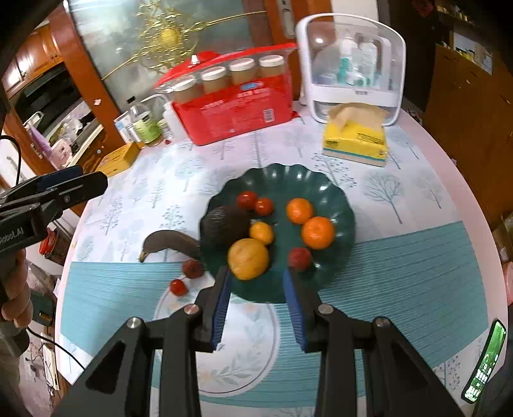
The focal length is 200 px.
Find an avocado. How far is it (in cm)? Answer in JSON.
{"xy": [225, 225], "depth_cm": 27.0}
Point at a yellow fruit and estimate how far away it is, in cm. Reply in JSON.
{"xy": [248, 255], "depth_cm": 23.7}
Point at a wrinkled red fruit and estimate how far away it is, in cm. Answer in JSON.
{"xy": [193, 268], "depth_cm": 27.6}
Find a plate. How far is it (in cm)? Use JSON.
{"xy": [280, 183], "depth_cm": 34.5}
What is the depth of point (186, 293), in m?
0.28
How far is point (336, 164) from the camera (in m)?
0.36
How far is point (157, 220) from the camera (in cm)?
37.8
